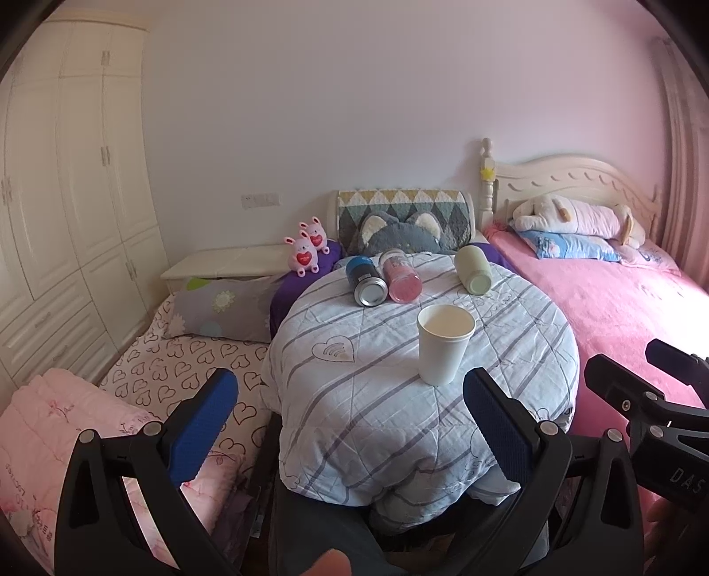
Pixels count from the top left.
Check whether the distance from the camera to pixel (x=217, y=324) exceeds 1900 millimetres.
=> no
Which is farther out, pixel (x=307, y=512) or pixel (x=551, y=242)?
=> pixel (x=551, y=242)
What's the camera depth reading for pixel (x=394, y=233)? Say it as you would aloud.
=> one thousand one hundred ninety-three millimetres
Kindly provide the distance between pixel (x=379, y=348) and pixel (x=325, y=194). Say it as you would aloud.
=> one thousand two hundred sixty-nine millimetres
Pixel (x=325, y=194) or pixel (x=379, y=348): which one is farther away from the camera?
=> pixel (x=325, y=194)
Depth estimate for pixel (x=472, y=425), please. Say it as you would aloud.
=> two hundred seventy-six millimetres
